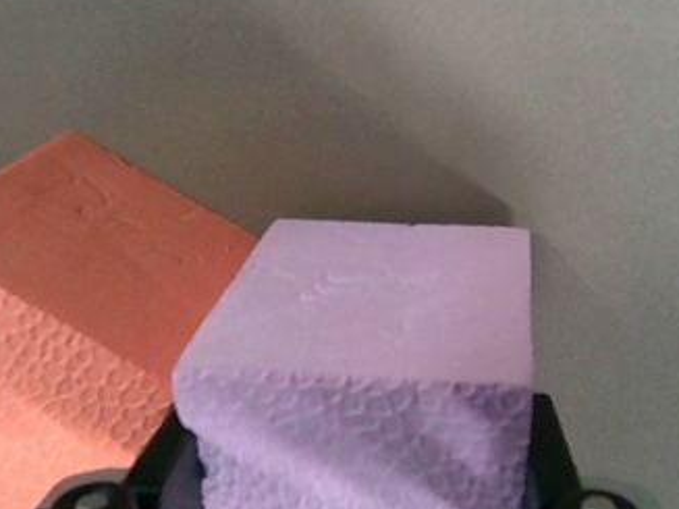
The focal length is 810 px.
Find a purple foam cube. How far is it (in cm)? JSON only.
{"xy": [354, 383], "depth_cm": 12.6}
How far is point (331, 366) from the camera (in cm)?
12.9
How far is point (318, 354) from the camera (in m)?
0.132
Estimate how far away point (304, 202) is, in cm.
19.8
